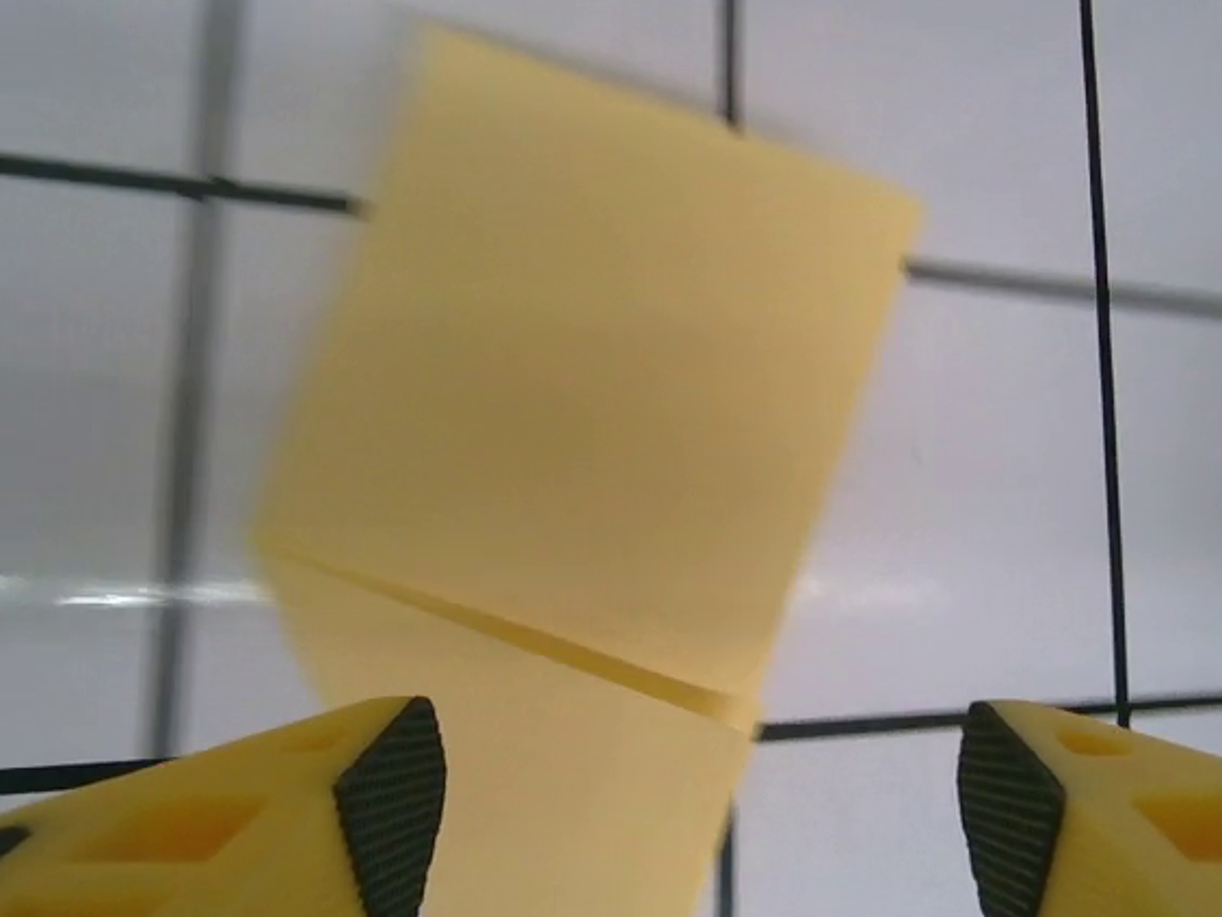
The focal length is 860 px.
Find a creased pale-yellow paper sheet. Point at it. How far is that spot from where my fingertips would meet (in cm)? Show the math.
Where the fingertips would meet: at (700, 738), depth ≈ 9.4 cm
Creased pale-yellow paper sheet: at (569, 422), depth ≈ 16.8 cm
Ahead = object depth - fingertip depth = 16.8 - 9.4 = 7.4 cm
Right of the fingertips ≈ -2.5 cm
Down from the fingertips ≈ -3.5 cm
Total distance = √(ahead² + right² + down²) = √(7.4² + (-2.5)² + (-3.5)²) = 8.6 cm
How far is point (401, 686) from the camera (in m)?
0.153
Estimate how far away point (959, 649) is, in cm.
18.9
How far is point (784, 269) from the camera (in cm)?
18.6
